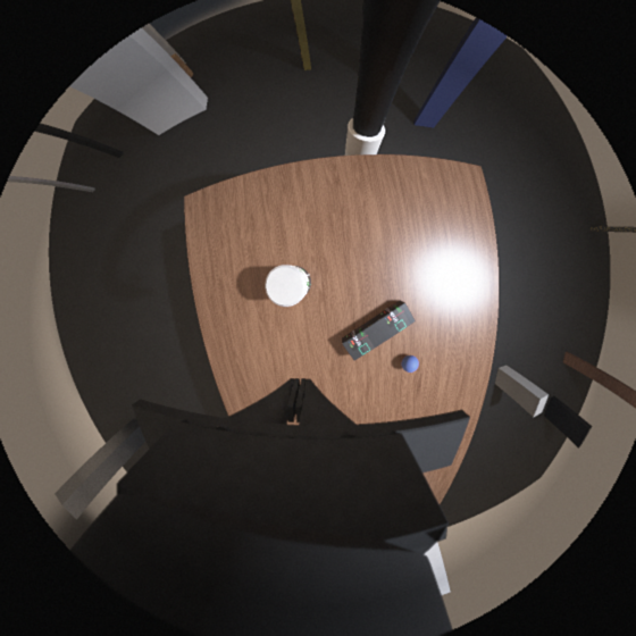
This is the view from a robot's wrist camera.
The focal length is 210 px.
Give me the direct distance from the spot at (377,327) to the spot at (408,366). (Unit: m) 0.126
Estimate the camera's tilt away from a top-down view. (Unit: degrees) 14
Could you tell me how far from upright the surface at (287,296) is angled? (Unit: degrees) 89
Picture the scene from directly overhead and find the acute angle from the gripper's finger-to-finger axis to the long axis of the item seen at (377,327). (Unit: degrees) 35
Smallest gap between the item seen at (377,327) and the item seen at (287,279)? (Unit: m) 0.131
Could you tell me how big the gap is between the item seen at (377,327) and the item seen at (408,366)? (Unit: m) 0.075
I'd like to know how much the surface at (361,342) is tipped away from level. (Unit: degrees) 0
